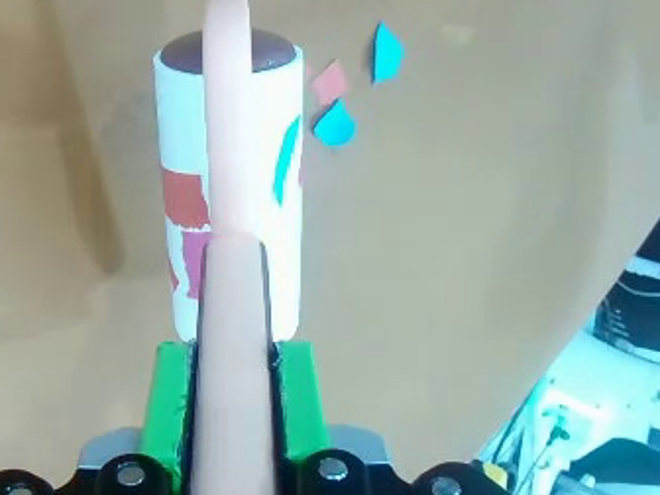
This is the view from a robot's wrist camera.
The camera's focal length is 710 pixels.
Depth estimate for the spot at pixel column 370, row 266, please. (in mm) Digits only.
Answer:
403
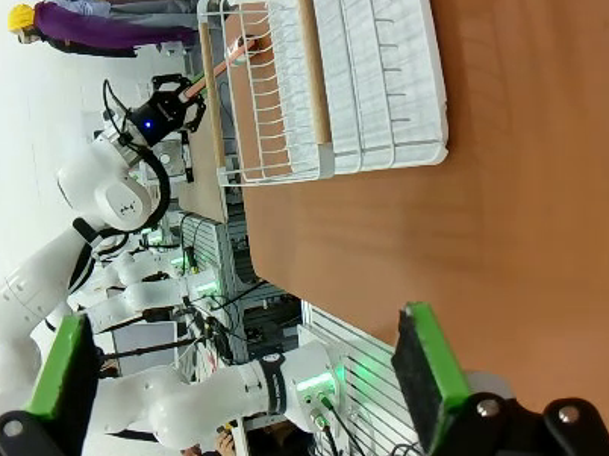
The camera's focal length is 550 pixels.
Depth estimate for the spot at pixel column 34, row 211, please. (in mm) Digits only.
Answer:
3006
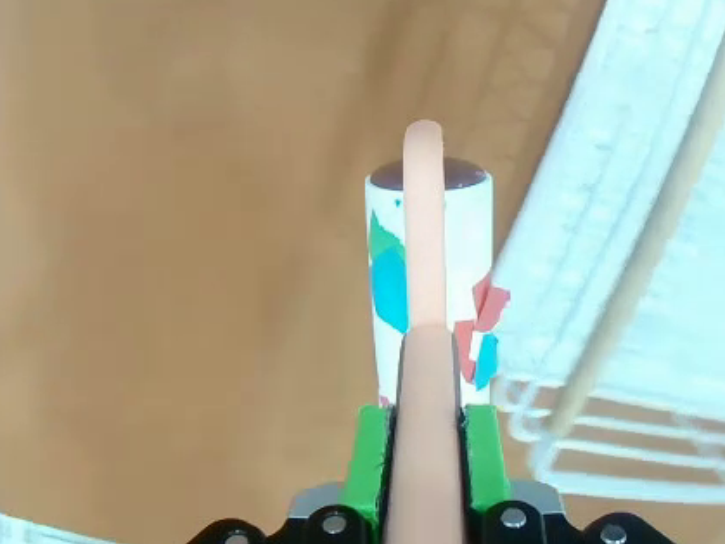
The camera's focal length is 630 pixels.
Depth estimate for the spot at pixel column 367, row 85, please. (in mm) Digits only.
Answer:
347
